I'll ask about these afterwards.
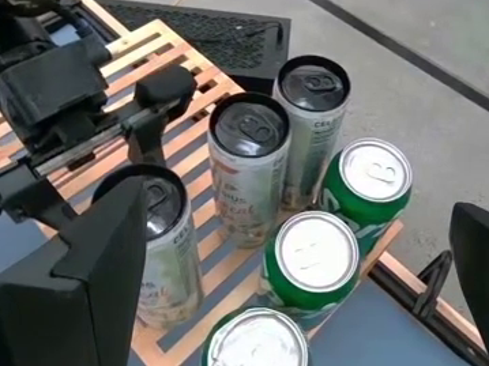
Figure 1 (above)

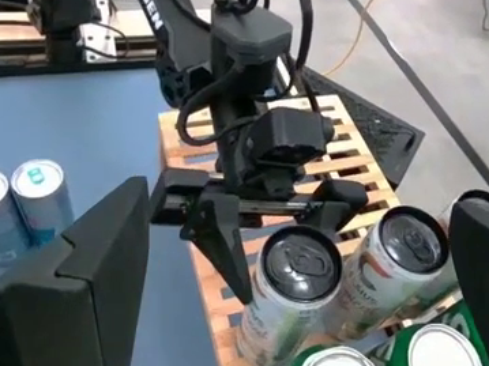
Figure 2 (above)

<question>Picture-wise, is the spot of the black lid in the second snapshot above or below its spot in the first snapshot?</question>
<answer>Below</answer>
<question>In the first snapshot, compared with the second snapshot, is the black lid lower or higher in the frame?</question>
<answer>Higher</answer>
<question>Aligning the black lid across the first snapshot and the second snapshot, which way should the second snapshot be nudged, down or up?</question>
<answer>Up</answer>
